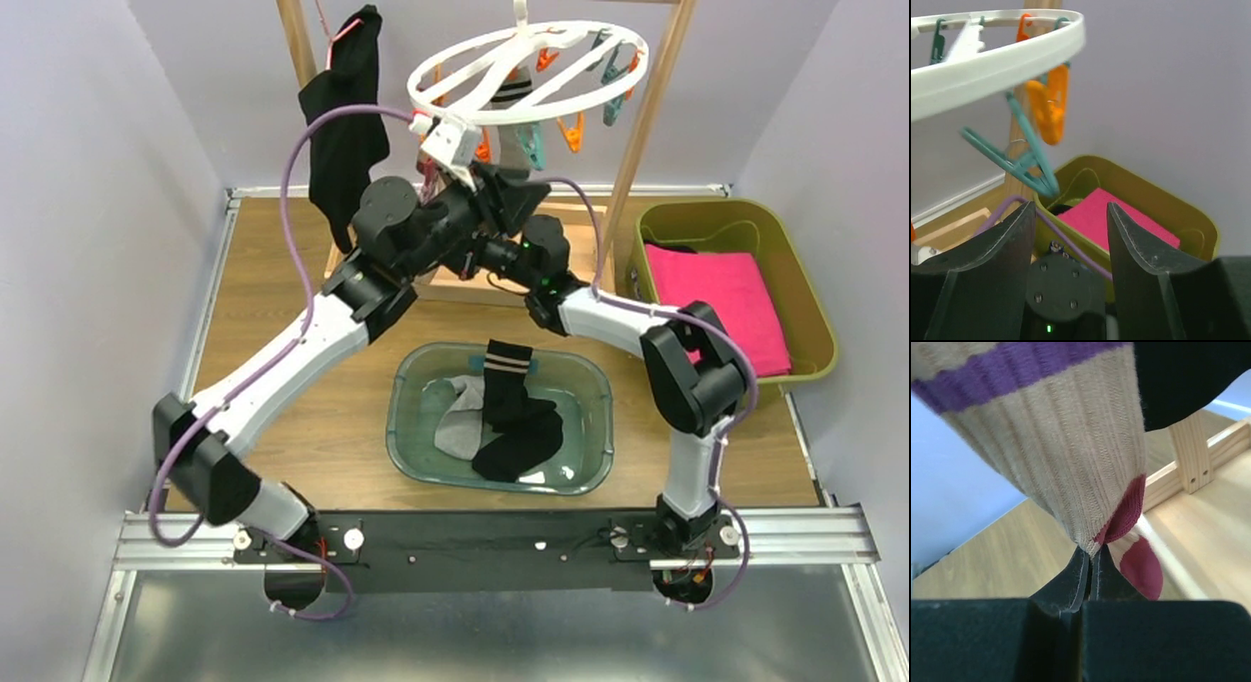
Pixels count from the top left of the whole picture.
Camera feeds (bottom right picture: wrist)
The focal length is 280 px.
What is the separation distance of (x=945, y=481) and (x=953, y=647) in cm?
63.1

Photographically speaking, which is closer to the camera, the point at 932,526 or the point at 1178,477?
the point at 1178,477

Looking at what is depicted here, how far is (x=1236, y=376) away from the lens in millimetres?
264

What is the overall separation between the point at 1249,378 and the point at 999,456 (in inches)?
21.87

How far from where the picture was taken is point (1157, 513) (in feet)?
1.390

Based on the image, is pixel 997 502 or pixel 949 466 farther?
pixel 997 502

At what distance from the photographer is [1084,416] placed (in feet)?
0.266

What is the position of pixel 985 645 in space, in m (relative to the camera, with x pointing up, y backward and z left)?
(-0.015, -0.031, 0.011)

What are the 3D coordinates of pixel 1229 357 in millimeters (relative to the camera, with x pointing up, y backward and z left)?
(144, -246, -138)

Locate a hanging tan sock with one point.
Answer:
[1054,434]

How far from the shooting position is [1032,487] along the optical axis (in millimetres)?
93

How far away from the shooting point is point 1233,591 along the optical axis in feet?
0.984

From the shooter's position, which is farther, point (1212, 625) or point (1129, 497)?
point (1129, 497)

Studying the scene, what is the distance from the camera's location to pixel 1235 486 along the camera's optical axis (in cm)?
38.9

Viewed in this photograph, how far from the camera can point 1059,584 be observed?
9.1 centimetres

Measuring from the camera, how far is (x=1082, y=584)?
9.1 cm

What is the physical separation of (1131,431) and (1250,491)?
14.19 inches

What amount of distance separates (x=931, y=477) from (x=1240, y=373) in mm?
564
